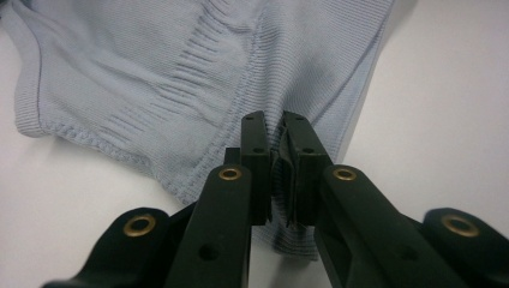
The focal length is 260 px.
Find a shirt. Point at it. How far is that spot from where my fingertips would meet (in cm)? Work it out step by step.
Where the fingertips would meet: pixel (277, 148), depth ≈ 11.2 cm
Shirt: pixel (180, 72), depth ≈ 12.1 cm
Ahead = object depth - fingertip depth = 12.1 - 11.2 = 0.9 cm
Right of the fingertips ≈ -4.4 cm
Down from the fingertips ≈ -3.5 cm
Total distance = √(ahead² + right² + down²) = √(0.9² + (-4.4)² + (-3.5)²) = 5.7 cm
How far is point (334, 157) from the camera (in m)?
0.10
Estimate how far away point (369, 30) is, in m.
0.13
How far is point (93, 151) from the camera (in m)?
0.12
